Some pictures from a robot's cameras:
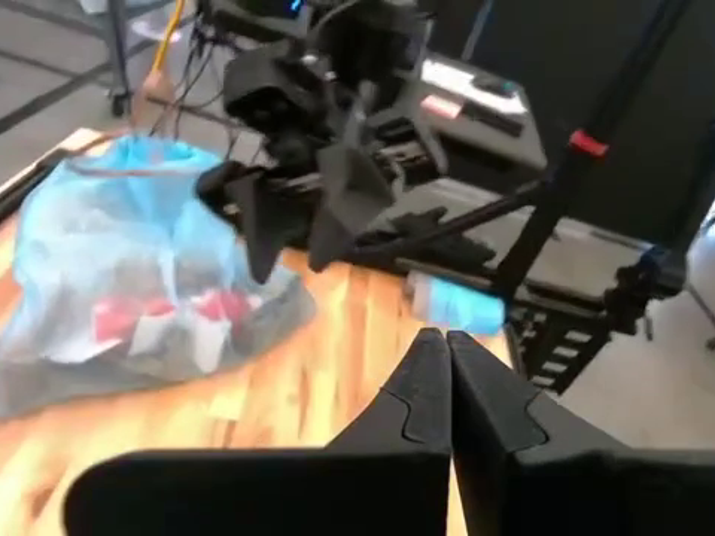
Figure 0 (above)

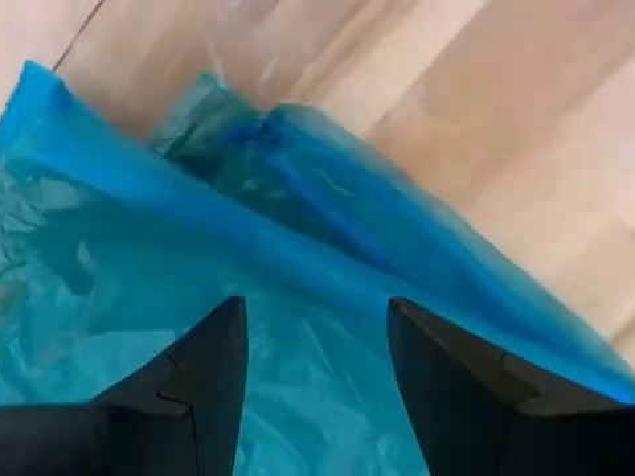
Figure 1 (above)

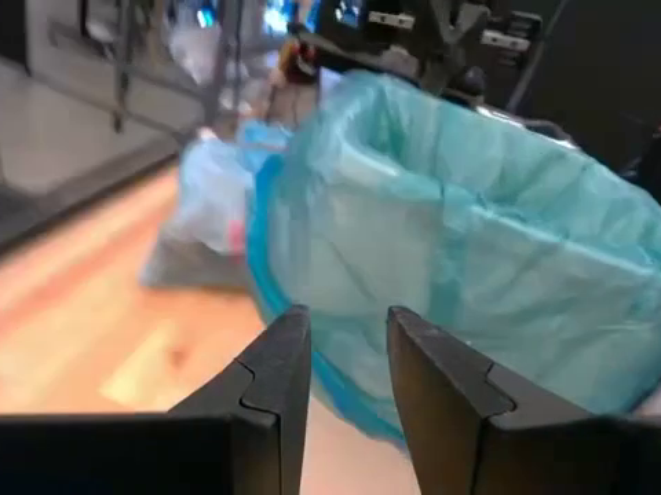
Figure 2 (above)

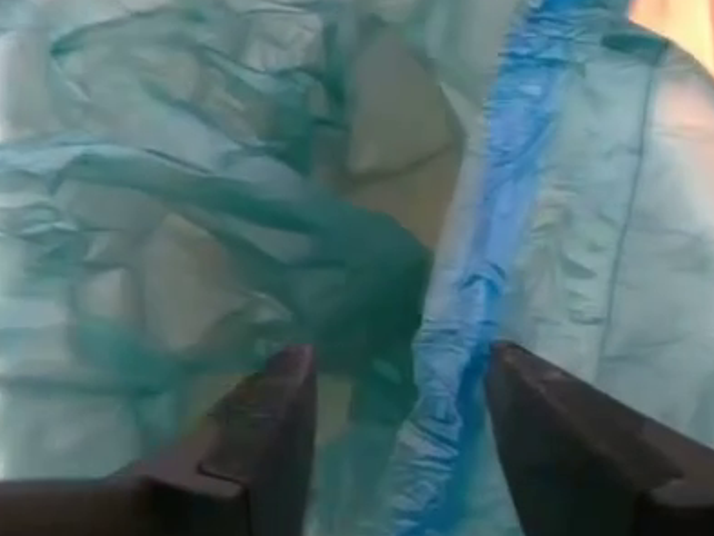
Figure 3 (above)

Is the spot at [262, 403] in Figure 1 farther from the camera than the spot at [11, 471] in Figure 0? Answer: No
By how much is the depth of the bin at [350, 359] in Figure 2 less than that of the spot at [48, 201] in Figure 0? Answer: 37.4 centimetres
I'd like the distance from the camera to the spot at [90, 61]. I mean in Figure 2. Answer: About 374.6 centimetres
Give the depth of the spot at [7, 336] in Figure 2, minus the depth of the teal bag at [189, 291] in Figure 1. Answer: 24.8 centimetres
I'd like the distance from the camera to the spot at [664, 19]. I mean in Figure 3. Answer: About 53.2 centimetres
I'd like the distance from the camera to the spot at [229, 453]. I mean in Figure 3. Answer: About 6.5 centimetres
